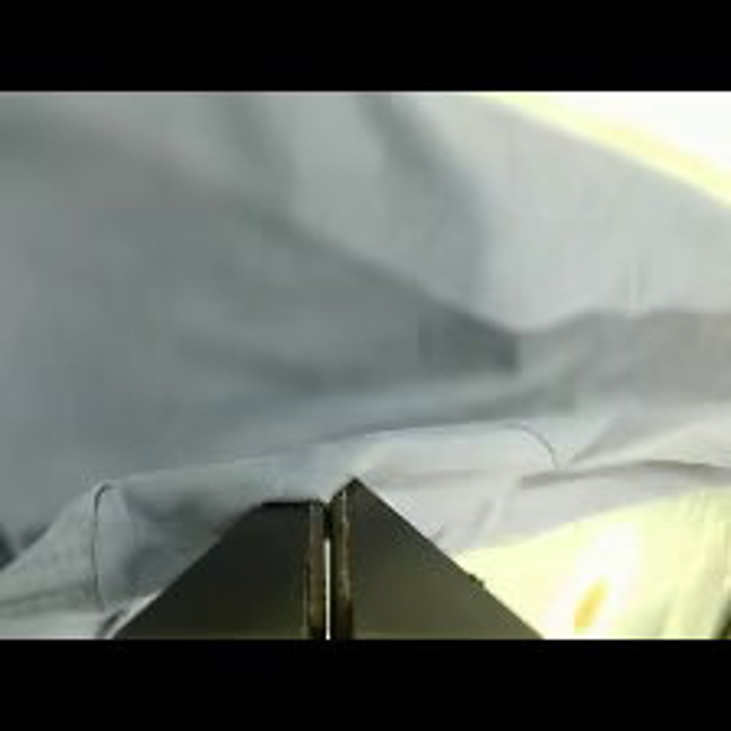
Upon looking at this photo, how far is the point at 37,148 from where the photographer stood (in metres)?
0.185

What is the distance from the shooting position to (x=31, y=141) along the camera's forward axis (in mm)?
183

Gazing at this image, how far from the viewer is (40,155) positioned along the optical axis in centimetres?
18.5
